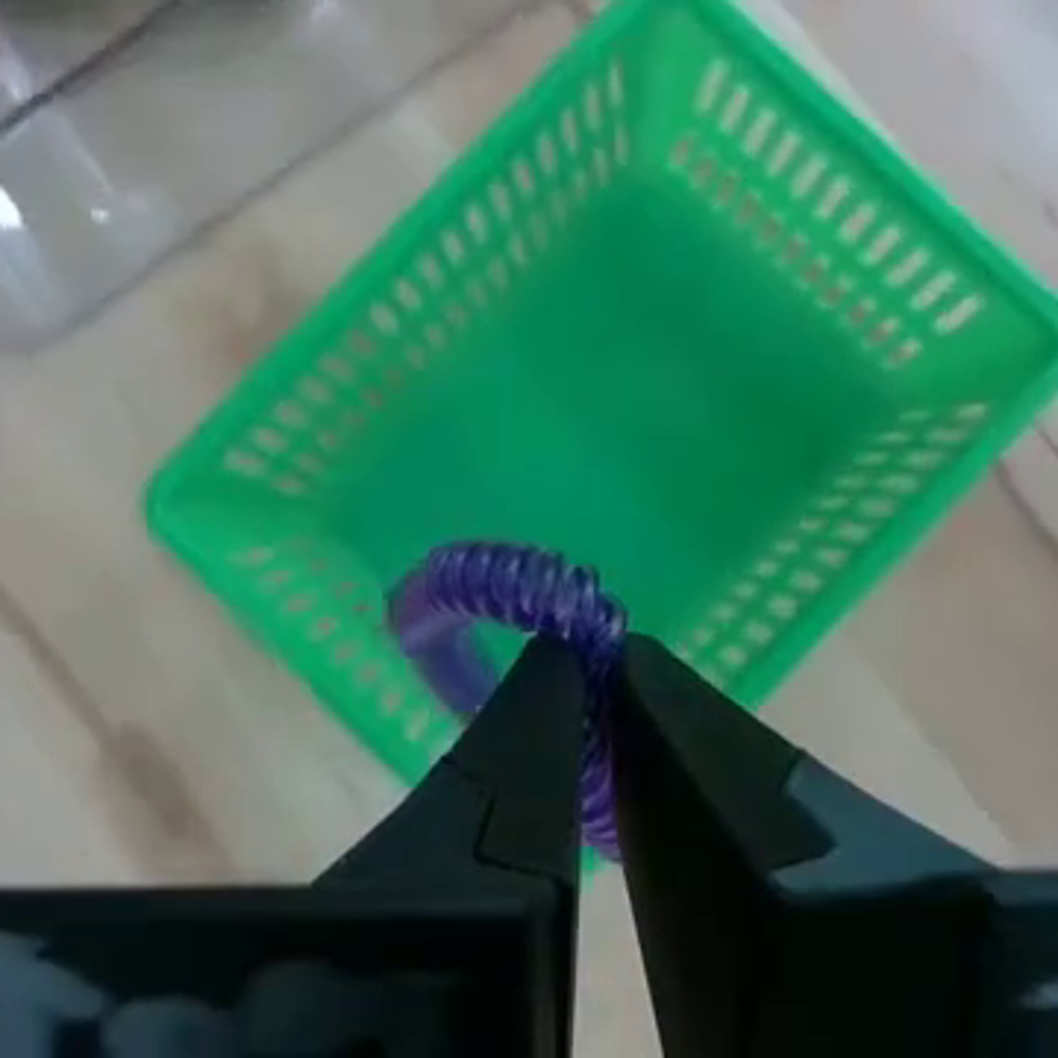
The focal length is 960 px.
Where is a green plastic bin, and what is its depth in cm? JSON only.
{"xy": [683, 354], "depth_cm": 23.9}
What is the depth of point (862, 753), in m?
0.234
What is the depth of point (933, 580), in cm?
23.5
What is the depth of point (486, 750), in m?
0.076
